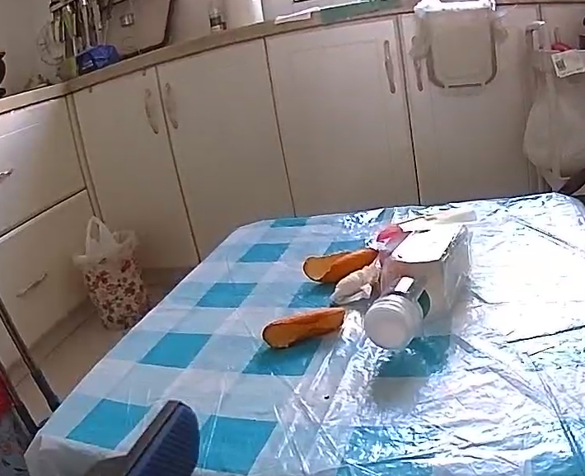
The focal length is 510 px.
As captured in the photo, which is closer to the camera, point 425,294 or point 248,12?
point 425,294

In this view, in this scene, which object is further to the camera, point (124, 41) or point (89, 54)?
point (124, 41)

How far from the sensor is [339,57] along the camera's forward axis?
1.291 meters

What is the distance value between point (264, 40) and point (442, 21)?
506mm

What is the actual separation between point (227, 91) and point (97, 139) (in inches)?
20.48

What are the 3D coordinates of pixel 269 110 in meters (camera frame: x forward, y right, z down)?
(1.409, -0.074, -0.357)

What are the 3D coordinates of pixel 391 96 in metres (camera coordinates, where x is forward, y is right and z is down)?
(1.283, 0.251, -0.376)

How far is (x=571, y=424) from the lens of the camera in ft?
0.835

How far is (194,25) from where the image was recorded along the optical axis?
188.1cm

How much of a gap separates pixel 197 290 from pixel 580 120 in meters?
0.842

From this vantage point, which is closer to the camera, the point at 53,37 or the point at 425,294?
the point at 425,294

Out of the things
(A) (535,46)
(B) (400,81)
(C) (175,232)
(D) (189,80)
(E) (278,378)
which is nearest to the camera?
(E) (278,378)

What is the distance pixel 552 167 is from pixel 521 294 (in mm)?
718

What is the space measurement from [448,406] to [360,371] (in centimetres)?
8.1

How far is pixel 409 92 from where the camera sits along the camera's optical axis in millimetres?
1261

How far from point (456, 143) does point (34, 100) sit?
1.295 meters

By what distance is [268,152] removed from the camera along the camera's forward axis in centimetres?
145.7

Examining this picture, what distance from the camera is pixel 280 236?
69.2 cm

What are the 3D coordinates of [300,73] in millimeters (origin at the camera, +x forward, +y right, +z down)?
(1341, 9, -447)

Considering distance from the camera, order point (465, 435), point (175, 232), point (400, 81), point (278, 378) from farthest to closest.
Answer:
1. point (175, 232)
2. point (400, 81)
3. point (278, 378)
4. point (465, 435)

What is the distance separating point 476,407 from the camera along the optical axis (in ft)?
0.975

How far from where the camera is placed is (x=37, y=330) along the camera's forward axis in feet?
4.617

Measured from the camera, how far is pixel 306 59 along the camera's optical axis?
1.321 meters
